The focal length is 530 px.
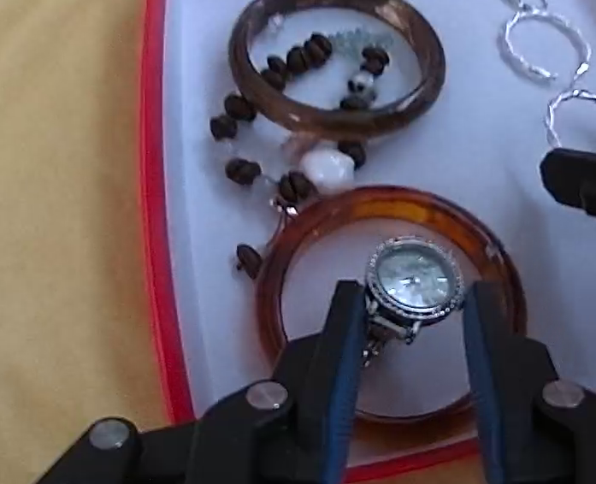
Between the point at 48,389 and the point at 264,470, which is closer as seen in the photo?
the point at 264,470

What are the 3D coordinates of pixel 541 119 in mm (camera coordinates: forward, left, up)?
(170, -87, 43)

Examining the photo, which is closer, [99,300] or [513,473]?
[513,473]

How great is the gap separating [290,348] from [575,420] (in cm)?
5.4

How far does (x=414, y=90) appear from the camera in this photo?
165mm

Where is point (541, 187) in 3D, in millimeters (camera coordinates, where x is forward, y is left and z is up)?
(161, -80, 17)

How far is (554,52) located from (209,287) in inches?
6.17

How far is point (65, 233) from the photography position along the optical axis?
16.1cm

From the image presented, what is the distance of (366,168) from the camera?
164mm

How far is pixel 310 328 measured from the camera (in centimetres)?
14.5

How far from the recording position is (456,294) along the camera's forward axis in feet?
0.392

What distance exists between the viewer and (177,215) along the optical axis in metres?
0.150

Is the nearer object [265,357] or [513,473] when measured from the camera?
[513,473]

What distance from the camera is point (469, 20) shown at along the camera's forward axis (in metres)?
0.186

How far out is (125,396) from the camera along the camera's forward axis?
142 mm

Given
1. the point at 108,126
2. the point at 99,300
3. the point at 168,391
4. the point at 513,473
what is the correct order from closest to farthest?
the point at 513,473, the point at 168,391, the point at 99,300, the point at 108,126

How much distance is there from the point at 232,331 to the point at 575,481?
0.335ft

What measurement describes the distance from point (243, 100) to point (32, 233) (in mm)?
85

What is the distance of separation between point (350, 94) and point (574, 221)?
8.6 cm

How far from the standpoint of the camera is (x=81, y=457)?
0.073 m

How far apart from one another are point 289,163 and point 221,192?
2.3 cm

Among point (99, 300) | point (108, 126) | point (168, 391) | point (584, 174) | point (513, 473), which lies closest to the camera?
point (513, 473)

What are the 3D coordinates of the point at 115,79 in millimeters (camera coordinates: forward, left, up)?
(180, 70, 57)
